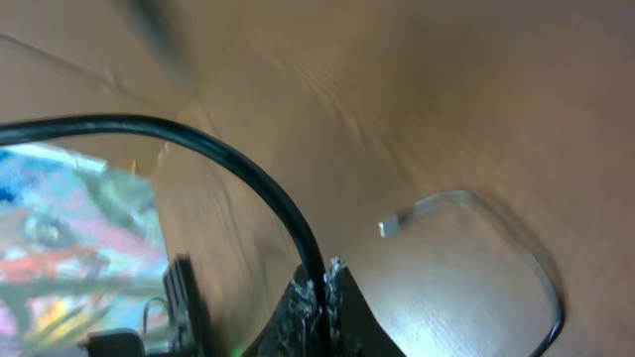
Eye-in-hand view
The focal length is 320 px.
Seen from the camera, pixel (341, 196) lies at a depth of 16.2 in.
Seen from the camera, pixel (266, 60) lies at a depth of 25.0 in.
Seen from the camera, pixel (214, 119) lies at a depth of 28.0 in.
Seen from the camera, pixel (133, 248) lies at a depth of 40.3 in.
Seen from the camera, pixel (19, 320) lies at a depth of 38.5 in.
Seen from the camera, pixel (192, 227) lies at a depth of 25.2 in.
